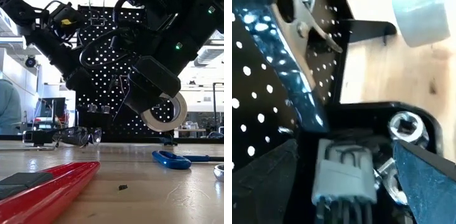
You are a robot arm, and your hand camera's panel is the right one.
relative position of the silver wrench at 288,69 wrt fingertips in gripper coords
Use a full sentence. -> Your fingertips get to the silver wrench at 288,69 if you move the hand 1.3 inches to the left, 1.6 inches up and 0.5 inches forward.
